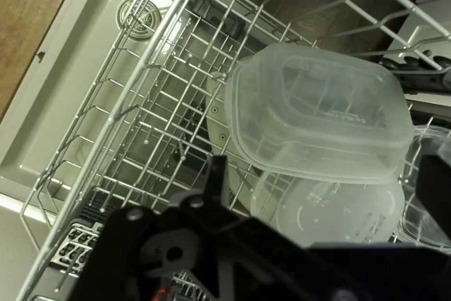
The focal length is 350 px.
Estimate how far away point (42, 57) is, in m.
0.694
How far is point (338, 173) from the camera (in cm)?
36.4
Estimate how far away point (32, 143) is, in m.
0.715
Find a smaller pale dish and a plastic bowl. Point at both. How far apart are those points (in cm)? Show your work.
Smaller pale dish: at (339, 213), depth ~ 38.6 cm
Plastic bowl: at (319, 108), depth ~ 34.7 cm
Offset in the image plane ~ 11.6 cm
Depth offset = 38.6 - 34.7 = 3.9 cm
Distance = sqrt(offset in the image plane**2 + depth offset**2) = sqrt(11.6**2 + 3.9**2) = 12.2 cm
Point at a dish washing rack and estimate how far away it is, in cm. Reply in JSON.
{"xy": [113, 116], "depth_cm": 27.0}
